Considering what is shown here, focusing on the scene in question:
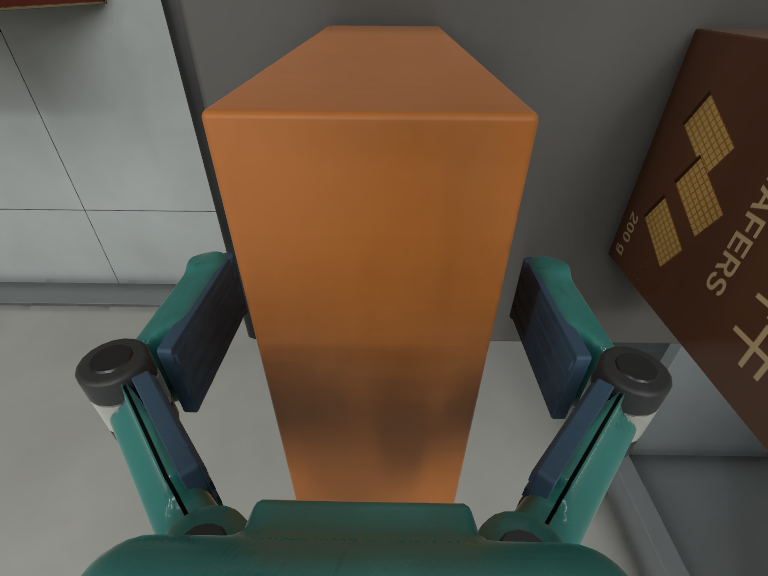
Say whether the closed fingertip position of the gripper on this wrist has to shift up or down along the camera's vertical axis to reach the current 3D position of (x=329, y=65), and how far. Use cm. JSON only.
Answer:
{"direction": "up", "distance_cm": 5.6}

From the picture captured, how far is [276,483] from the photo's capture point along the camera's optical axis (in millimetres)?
685

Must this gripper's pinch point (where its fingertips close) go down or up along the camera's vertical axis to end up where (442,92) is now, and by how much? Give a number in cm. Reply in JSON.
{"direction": "up", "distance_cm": 3.7}

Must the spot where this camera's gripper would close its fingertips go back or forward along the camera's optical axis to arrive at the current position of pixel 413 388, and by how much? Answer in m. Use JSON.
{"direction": "back", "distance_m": 0.031}

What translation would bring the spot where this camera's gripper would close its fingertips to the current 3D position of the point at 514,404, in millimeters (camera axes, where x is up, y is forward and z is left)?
(-232, 680, -262)

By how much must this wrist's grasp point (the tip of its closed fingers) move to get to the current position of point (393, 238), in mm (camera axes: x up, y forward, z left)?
(9, -57, -4)

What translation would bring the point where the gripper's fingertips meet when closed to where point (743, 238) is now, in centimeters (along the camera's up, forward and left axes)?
(2.0, 3.5, -15.3)

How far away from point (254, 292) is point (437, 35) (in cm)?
13.8

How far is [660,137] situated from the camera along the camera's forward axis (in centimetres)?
22.5

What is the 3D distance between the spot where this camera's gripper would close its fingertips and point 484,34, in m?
0.152

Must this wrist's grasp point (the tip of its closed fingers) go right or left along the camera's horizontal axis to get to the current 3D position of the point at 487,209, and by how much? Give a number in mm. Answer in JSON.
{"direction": "right", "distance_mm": 21}

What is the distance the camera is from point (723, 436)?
668mm

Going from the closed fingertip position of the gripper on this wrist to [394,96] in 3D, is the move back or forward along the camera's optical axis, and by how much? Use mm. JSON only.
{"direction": "back", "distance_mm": 62}

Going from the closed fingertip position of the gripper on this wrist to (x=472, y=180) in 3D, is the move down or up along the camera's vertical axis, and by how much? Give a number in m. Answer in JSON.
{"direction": "up", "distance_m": 0.019}

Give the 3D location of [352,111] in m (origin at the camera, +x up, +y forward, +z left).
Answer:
(0.029, 0.066, 0.005)

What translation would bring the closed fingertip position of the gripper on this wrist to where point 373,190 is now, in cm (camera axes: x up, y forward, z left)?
(1.7, -6.3, 0.0)

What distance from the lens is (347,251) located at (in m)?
0.081

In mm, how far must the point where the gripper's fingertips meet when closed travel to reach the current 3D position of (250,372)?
816

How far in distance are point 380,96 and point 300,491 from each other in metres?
0.123

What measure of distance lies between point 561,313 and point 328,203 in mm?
69
